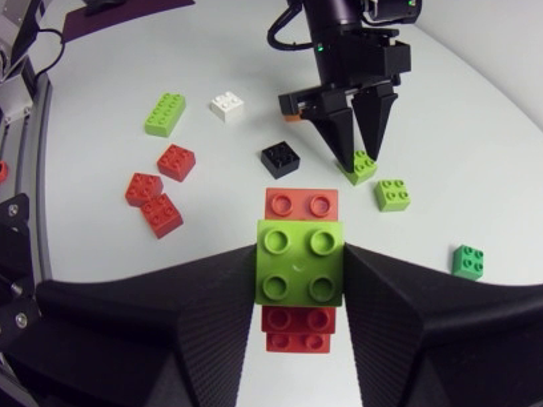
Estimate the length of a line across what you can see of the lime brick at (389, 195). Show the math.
Real size ≈ 3.8 cm
Endpoints: (375, 195), (409, 195)
Apparent size = 409 - 375 = 34 px
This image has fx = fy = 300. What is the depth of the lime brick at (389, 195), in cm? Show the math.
Distance = focal length * real size / apparent size = 300 * 3.8 / 34 = 33.5 cm
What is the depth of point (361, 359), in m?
0.07
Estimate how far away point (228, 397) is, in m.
0.06
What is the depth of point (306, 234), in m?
0.11
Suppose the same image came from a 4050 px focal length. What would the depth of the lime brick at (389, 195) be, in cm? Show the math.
Distance = focal length * real size / apparent size = 4050 * 3.8 / 34 = 452.6 cm
